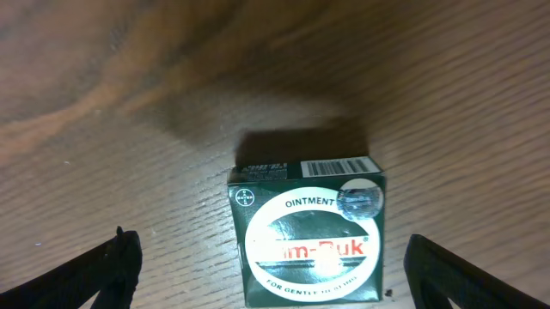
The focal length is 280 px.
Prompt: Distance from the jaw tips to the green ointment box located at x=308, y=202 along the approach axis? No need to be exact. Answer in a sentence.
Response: Along where the gripper points, the separation between its tips and the green ointment box located at x=308, y=202 is 2 cm.

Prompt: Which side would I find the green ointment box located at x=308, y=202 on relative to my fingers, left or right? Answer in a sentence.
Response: Aligning the TCP with the green ointment box located at x=308, y=202 requires a shift to the right.

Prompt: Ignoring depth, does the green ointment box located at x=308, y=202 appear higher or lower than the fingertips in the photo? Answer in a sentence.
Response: The green ointment box located at x=308, y=202 is higher in the photo.

